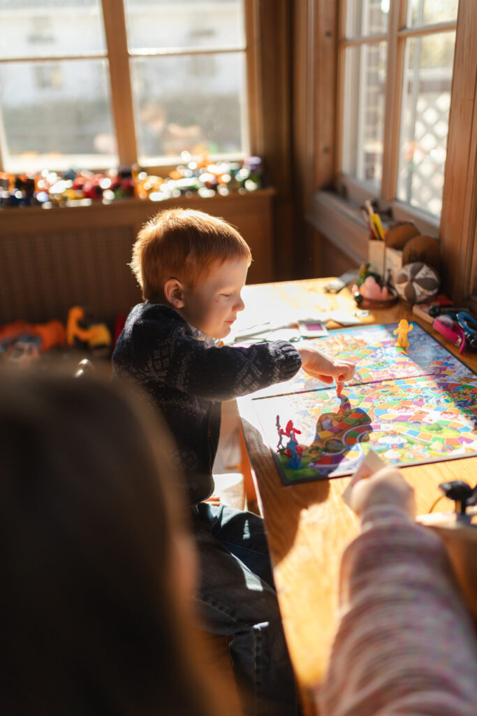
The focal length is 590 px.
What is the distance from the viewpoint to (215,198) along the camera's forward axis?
2771mm

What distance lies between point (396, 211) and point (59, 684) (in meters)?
1.73

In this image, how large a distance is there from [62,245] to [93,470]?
2596mm

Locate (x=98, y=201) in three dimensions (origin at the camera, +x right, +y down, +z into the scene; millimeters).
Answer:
(-652, -725, 2721)

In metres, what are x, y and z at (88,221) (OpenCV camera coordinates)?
(-0.71, -0.64, 2.76)

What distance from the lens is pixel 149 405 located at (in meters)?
1.07

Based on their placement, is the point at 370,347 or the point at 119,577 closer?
the point at 119,577

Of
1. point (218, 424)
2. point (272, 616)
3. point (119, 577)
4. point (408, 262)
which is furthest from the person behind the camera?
point (408, 262)

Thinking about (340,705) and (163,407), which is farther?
(163,407)

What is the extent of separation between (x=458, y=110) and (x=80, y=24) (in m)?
2.08

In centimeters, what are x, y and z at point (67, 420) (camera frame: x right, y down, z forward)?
(-11, 4, 37)

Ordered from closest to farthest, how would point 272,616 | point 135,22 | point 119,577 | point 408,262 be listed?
1. point 119,577
2. point 272,616
3. point 408,262
4. point 135,22

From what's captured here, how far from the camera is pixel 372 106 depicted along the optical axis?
229 centimetres

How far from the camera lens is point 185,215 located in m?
1.14

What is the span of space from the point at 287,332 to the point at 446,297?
0.40 metres

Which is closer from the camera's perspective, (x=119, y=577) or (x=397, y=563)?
(x=119, y=577)

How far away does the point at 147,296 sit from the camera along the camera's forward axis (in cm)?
117

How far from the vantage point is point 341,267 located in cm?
237

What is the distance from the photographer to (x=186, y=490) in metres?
1.08

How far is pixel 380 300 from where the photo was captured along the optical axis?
1516 mm

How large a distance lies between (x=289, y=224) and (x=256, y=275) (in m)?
0.33

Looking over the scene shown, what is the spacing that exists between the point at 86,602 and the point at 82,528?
0.05 metres

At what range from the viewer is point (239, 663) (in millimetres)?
949
